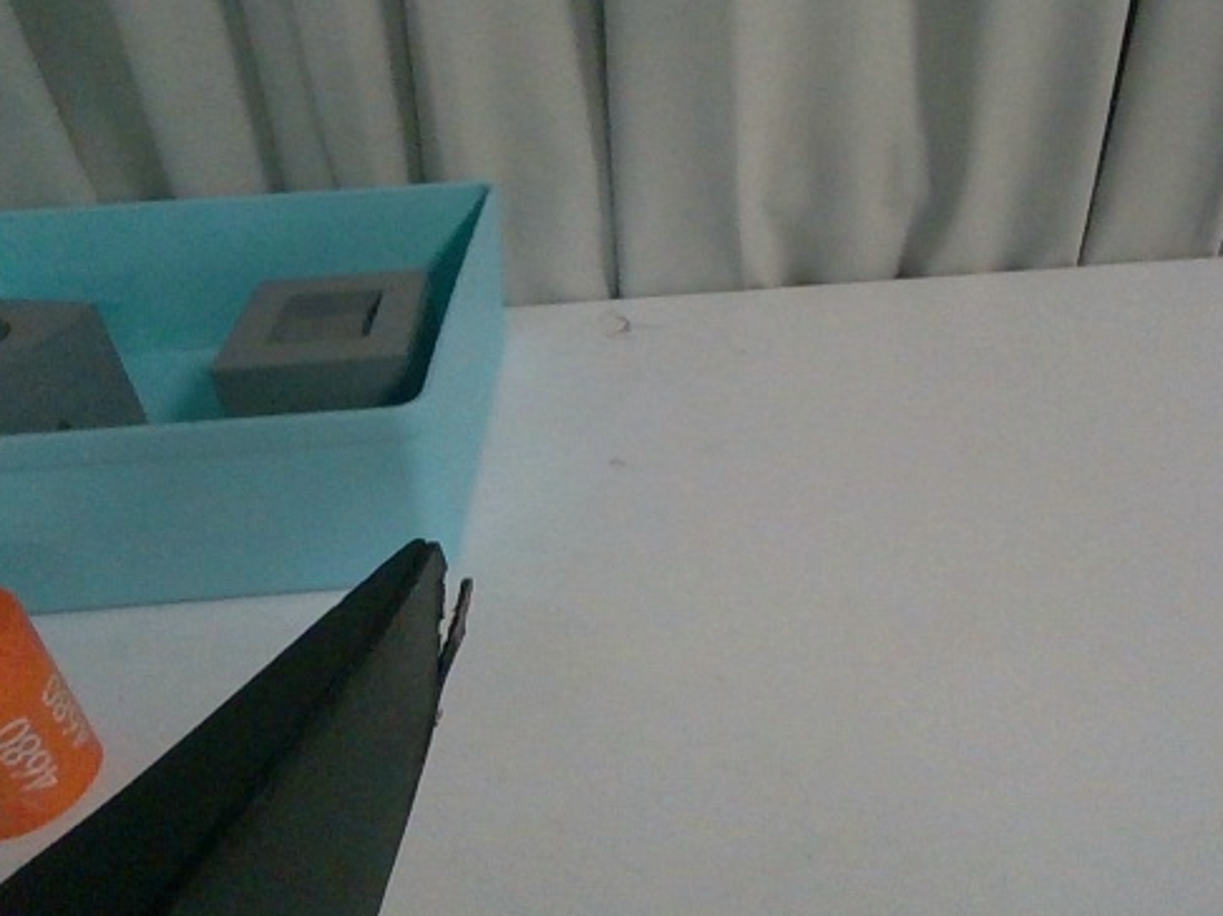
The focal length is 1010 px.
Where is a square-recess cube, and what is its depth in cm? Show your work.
Position in the image: (315, 343)
Edge pixels: (223, 351), (421, 336)
Size in pixels = sqrt((421 - 223)^2 + (351 - 336)^2) = 199 px
Actual size ≈ 9.3 cm
Depth = focal length * actual size / size in pixels = 1010 * 9.3 / 199 = 47.2 cm
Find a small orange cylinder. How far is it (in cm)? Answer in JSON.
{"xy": [8, 741], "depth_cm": 34.3}
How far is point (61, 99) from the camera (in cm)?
59.4
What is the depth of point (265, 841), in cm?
6.8
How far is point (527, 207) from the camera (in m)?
0.645
